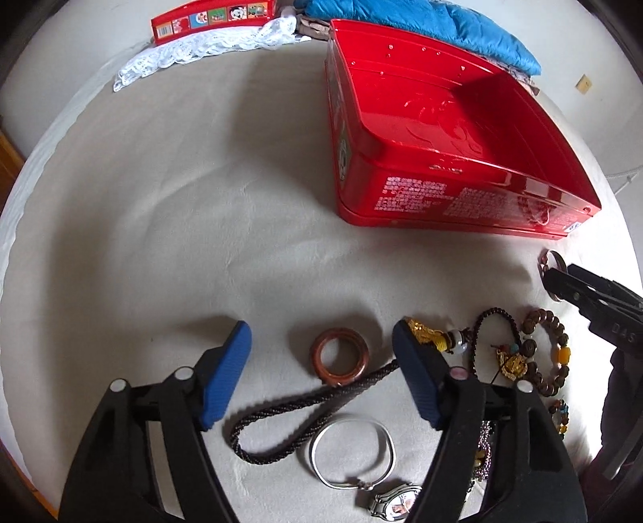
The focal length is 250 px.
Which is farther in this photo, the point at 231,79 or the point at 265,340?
the point at 231,79

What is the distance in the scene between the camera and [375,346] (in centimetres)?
12.4

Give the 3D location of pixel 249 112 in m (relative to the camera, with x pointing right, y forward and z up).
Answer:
(-0.064, 0.181, 0.133)

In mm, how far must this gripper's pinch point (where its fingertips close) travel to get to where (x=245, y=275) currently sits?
51

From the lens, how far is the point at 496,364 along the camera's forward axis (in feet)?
0.404

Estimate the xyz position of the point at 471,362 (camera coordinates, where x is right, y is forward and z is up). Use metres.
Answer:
(0.091, 0.123, -0.060)

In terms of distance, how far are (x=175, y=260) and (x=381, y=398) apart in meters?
0.142

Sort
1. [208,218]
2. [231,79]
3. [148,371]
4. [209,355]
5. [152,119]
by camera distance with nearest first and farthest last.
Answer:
[209,355]
[148,371]
[208,218]
[152,119]
[231,79]

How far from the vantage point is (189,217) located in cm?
14.1

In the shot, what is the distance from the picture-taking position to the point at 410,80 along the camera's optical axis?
0.232 metres

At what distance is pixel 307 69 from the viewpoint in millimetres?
218

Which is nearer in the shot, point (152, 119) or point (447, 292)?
point (447, 292)

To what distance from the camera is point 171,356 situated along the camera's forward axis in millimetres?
112

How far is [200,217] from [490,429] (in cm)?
23.2

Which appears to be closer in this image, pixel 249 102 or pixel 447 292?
pixel 447 292

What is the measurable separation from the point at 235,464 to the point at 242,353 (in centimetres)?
7.0

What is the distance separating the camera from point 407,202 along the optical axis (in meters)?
0.125

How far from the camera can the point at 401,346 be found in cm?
9.9

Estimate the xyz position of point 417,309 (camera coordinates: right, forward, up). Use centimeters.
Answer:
(5.4, 13.3, -2.5)

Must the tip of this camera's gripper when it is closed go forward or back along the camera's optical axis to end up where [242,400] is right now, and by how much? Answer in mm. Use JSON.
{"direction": "back", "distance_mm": 22}

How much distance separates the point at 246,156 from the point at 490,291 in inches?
7.77

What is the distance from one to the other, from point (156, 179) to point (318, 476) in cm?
22.4

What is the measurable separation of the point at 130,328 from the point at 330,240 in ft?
0.445

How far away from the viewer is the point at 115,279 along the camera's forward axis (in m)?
0.122

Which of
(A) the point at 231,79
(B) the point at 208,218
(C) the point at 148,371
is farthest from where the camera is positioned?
(A) the point at 231,79

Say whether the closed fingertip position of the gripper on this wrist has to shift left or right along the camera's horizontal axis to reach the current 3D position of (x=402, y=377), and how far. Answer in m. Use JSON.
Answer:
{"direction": "right", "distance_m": 0.044}

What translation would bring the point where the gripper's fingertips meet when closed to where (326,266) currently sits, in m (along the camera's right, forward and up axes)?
(0.002, 0.006, 0.033)
